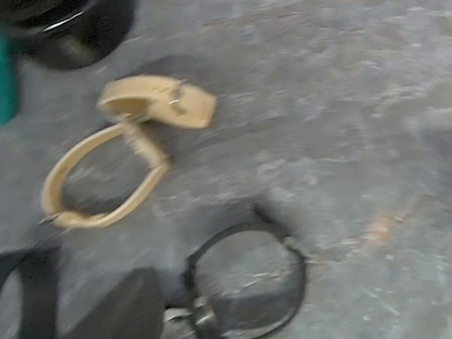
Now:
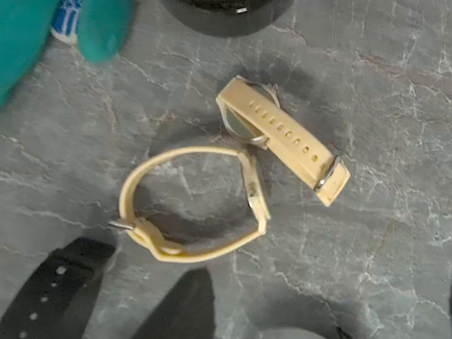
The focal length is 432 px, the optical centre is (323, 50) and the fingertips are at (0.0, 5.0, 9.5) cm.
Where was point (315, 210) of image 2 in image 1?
[207, 143]
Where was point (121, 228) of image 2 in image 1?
[52, 222]
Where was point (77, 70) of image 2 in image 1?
out of view
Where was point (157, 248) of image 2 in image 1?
[85, 219]
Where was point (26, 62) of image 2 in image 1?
out of view
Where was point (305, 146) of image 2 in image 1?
[153, 87]
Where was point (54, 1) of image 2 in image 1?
out of view
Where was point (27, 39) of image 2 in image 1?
out of view
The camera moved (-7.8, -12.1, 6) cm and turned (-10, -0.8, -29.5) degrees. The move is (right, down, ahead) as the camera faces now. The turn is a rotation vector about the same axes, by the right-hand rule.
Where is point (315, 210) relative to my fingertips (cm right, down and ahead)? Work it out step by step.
Match in image 1: (207, 143)
Lens distortion: small
Without the rotation = (207, 143) rotated by (10, 0.8, 29.5) degrees = (203, 3)
Parallax in y = 3 - 210 = -207 px
Pixels from centre = 3 - 50 = -47 px
Depth = (focal length · move down - pixels from centre · move ahead) / parallax = (432 · (-12.1) - (-47) · 6) / (-207) = (-5227.2 - (-282)) / (-207) = -4945.2 / (-207) = 23.9 cm
Right of the camera ≈ -0.4 cm
Down from the camera ≈ 8.3 cm
From the fingertips = (right, down, depth) - fingertips = (-0.4, 8.3, 23.9) - (0.0, 5.0, 9.5) = (-0.4, 3.3, 14.4) cm
Between the fingers? no
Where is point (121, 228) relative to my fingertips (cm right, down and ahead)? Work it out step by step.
Match in image 1: (52, 222)
Lens distortion: small
Without the rotation = (52, 222) rotated by (10, 0.8, 29.5) degrees = (37, -4)
Parallax in y = -4 - 228 = -232 px
Pixels from centre = -4 - 50 = -54 px
Depth = (focal length · move down - pixels from centre · move ahead) / parallax = (432 · (-12.1) - (-54) · 6) / (-232) = (-5227.2 - (-324)) / (-232) = -4903.2 / (-232) = 21.1 cm
Right of the camera ≈ -9.9 cm
Down from the camera ≈ 8.2 cm
From the fingertips = (right, down, depth) - fingertips = (-9.9, 8.2, 21.1) - (0.0, 5.0, 9.5) = (-9.9, 3.2, 11.6) cm
Between the fingers? no
